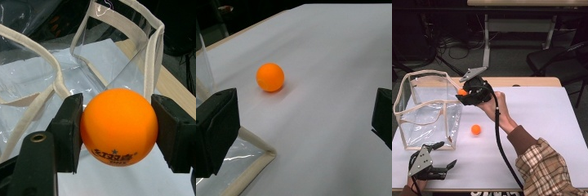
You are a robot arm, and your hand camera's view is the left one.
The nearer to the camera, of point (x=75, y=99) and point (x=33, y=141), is point (x=33, y=141).
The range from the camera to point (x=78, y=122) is 0.09 meters.
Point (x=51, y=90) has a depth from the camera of 0.16 meters.
